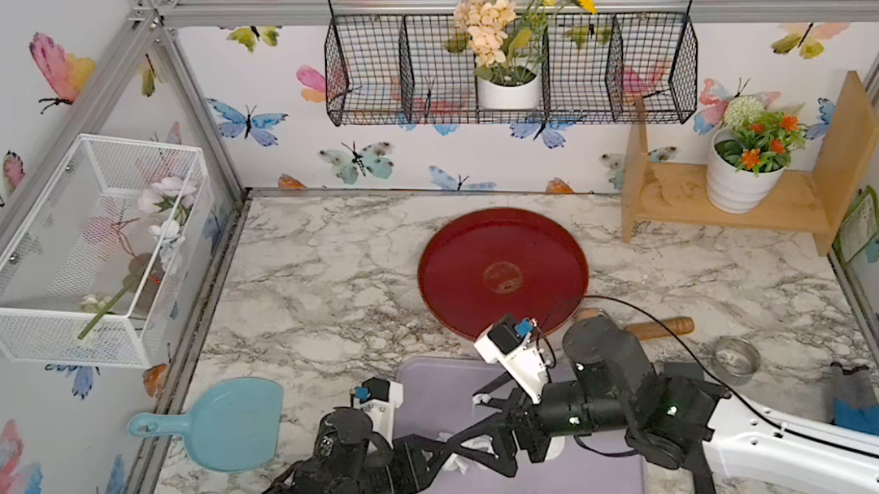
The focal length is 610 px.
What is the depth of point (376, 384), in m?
0.782
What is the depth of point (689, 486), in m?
0.866
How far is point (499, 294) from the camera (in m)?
1.079
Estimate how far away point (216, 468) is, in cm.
88.4
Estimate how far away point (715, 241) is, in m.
1.160
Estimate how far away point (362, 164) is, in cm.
122.9
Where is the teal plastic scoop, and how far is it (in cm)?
(231, 423), 92.6 cm
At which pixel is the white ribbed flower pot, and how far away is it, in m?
(731, 190), 1.059 m
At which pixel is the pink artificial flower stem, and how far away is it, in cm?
(168, 238), 72.0 cm
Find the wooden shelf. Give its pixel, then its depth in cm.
(676, 196), 113.0 cm
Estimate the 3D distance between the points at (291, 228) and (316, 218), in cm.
5.1
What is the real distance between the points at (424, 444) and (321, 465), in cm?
17.0
